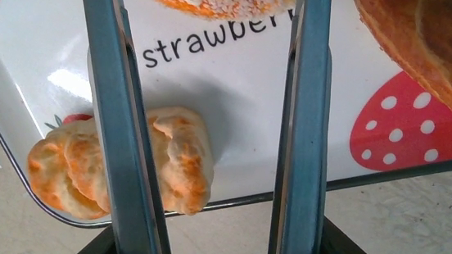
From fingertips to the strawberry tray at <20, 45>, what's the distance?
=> 19 cm.
